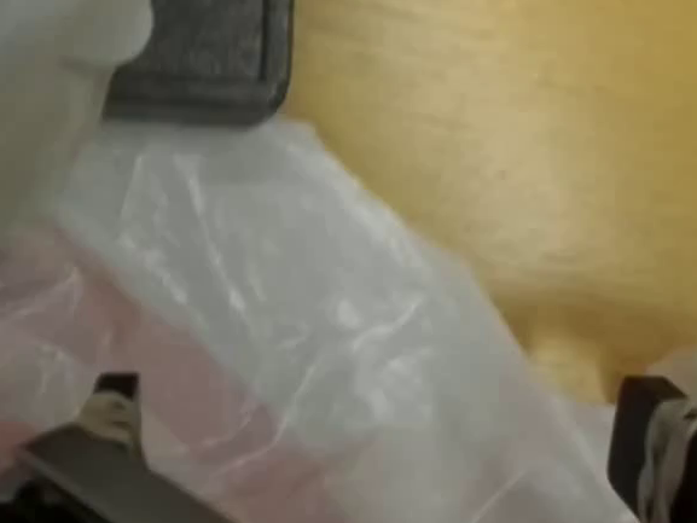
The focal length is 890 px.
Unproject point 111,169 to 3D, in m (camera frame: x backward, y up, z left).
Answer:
(-0.213, 0.023, 0.058)

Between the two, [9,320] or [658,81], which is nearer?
[9,320]

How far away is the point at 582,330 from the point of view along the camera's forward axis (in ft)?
0.819

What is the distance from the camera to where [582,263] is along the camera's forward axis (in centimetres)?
24.9

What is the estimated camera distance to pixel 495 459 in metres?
0.242

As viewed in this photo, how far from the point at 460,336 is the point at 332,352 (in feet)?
0.113

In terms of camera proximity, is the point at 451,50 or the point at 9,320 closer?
the point at 9,320

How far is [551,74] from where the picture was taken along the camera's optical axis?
245 millimetres

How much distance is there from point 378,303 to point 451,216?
0.030 metres

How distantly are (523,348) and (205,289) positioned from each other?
0.087 m

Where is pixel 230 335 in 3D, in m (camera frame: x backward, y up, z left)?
(-0.224, -0.019, 0.030)

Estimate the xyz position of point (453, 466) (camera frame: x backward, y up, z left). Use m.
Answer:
(-0.238, -0.054, -0.027)

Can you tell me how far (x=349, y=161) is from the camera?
23.3 centimetres

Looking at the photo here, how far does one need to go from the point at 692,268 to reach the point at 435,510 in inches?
3.78

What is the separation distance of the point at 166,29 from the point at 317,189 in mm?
56

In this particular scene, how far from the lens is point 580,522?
24.6 centimetres

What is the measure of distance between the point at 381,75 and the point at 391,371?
0.252ft

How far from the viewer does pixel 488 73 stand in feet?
0.792

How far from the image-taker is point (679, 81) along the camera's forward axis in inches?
10.02

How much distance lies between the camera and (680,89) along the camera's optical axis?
0.835 feet
